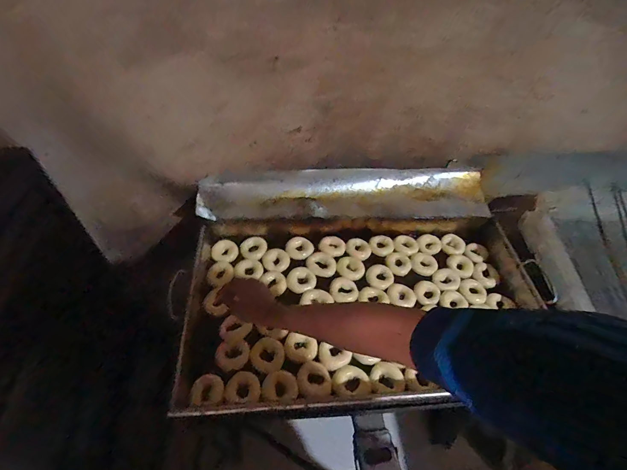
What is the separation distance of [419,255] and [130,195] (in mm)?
812

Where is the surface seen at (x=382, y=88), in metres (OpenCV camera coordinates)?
(0.168, -0.358, 0.803)

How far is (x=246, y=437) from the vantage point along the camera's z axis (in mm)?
1191

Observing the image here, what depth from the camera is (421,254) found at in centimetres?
95.7

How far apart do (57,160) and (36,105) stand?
0.127m

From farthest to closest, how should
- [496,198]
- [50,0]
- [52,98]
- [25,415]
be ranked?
[496,198]
[25,415]
[52,98]
[50,0]

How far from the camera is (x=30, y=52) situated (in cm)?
63.4

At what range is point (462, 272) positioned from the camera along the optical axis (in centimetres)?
92.3

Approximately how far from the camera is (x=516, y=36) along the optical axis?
69.0 centimetres

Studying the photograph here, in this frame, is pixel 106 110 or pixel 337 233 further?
pixel 337 233

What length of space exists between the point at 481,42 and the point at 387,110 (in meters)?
0.260

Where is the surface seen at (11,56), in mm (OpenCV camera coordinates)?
(-579, -342, 630)

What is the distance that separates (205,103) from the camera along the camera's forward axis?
0.752 metres

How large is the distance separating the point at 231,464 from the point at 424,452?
0.786 m

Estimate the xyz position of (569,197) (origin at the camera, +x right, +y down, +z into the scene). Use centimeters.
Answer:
(79.9, -11.8, 102.5)

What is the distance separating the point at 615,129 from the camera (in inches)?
38.95

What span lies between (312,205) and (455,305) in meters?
0.478

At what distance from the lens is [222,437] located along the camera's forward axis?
1.164m

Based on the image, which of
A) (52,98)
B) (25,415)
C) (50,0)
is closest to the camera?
(50,0)

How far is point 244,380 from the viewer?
723 mm

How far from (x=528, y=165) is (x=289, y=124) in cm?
75.6

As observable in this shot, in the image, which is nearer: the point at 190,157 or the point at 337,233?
the point at 190,157
